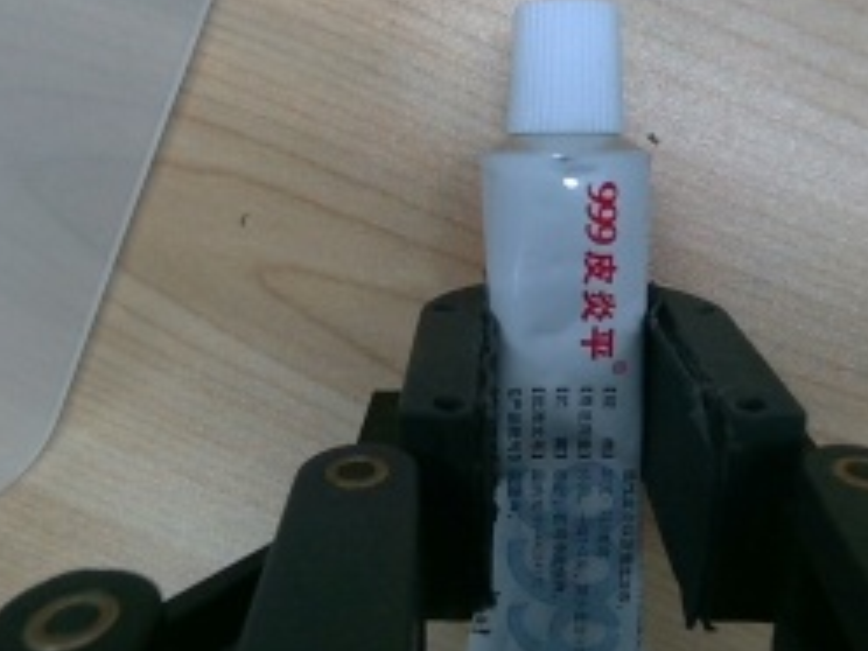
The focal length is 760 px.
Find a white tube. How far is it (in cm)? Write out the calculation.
Location: (558, 638)
Endpoints: (503, 360), (643, 362)
Size in the image = √((643 − 503)² + (362 − 360)²) = 140 px
Real size ≈ 1.6 cm
Distance from the camera = focal length × real size / size in the image = 760 × 1.6 / 140 = 8.7 cm
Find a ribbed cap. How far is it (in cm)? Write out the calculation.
Location: (568, 50)
Endpoints: (516, 64), (617, 64)
Size in the image = 617 − 516 = 101 px
Real size ≈ 1.1 cm
Distance from the camera = focal length × real size / size in the image = 760 × 1.1 / 101 = 8.3 cm
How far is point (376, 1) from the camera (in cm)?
11.0
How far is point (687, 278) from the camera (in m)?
0.113
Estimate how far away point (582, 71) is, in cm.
8.1
